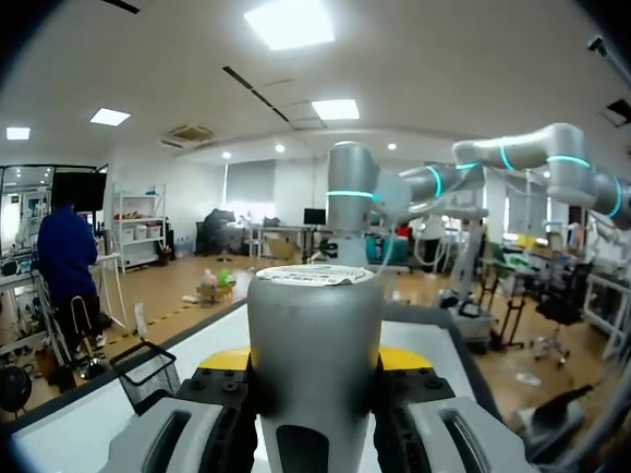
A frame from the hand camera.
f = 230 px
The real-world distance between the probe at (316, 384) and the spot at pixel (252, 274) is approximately 4026 millimeters.
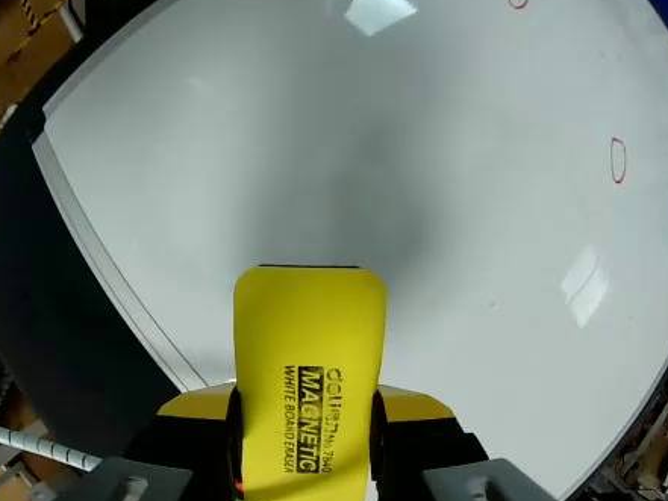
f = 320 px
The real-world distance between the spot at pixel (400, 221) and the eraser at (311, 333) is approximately 99 millimeters.
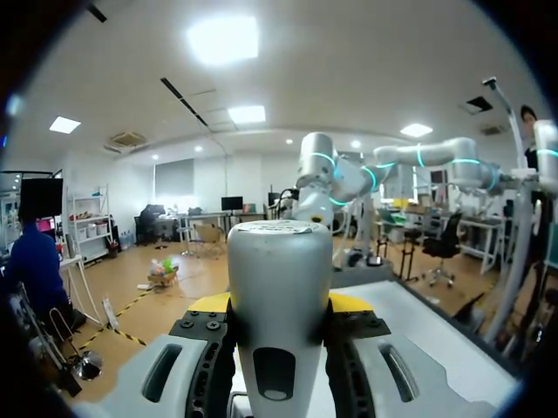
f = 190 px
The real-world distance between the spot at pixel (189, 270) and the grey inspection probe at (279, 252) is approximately 3213 millimeters.
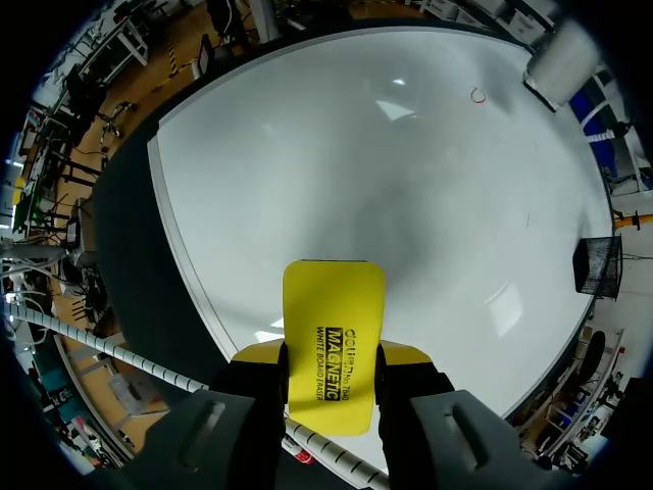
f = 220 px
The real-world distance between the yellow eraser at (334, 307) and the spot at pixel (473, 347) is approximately 177 millimeters.
